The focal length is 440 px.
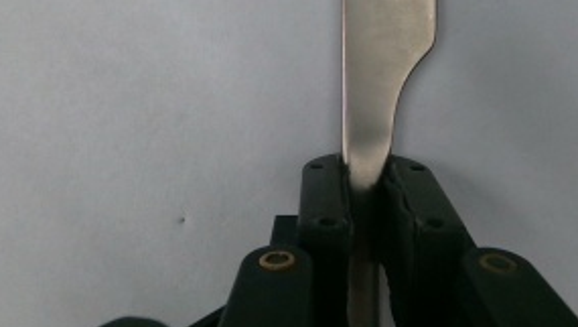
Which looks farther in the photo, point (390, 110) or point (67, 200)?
point (67, 200)

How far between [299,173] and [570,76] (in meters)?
0.067

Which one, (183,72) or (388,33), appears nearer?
(388,33)

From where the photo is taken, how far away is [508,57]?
0.319 feet

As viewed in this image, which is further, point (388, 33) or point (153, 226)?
point (153, 226)

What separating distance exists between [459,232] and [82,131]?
0.087 meters

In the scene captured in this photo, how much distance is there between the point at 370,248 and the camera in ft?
0.289

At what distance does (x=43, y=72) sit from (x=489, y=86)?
10.3 cm

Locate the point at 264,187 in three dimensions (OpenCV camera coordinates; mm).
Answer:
(-6, 6, 106)

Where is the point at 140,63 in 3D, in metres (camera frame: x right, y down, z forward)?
(-0.034, -0.023, 0.103)

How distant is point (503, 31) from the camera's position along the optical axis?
9.6 centimetres

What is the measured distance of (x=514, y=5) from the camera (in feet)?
0.311

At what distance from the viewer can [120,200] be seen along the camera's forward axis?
0.358 ft

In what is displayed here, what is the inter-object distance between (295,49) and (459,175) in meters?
0.049

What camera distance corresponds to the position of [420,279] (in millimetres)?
67

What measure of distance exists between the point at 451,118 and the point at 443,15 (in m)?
0.024

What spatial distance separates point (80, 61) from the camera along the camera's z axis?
10.4 cm

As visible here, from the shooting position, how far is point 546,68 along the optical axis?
0.098 meters

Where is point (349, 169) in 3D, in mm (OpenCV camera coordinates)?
(12, 1, 88)

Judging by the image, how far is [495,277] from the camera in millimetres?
60

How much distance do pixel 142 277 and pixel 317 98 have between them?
0.202ft
